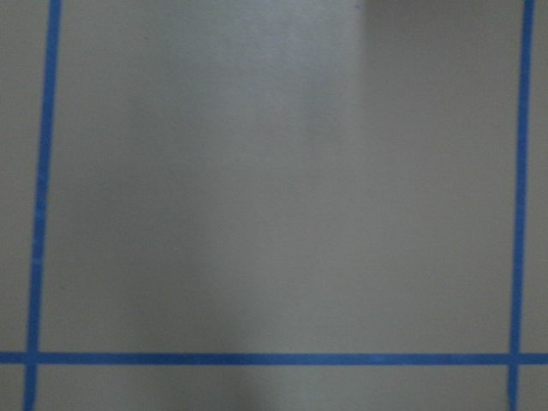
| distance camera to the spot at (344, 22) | 334 millimeters |
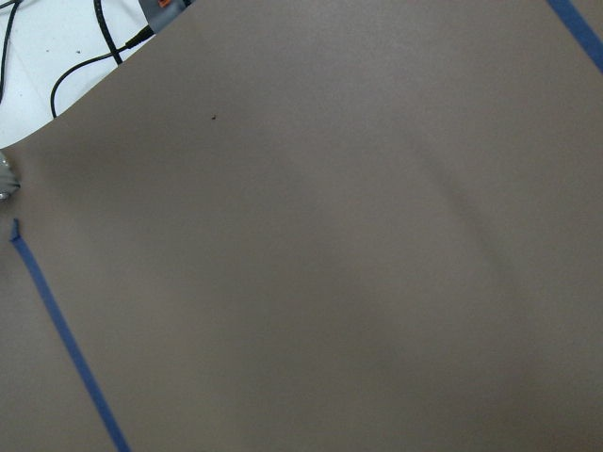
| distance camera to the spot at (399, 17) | 281 millimeters |
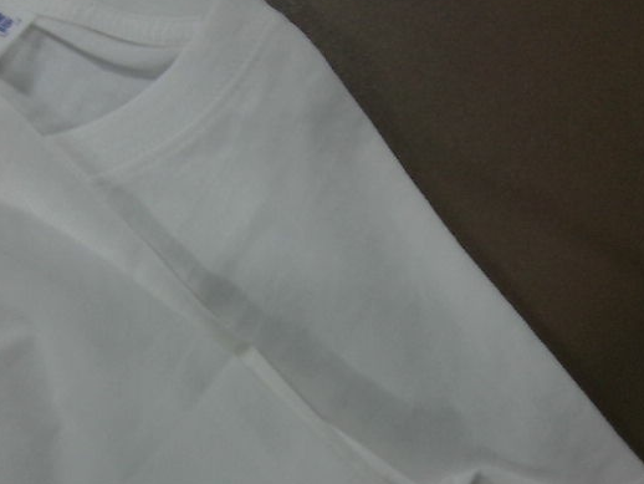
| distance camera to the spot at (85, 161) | 209 millimeters |
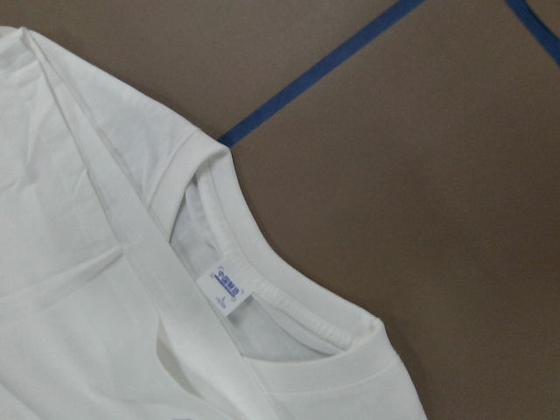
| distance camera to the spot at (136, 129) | 281 millimeters |
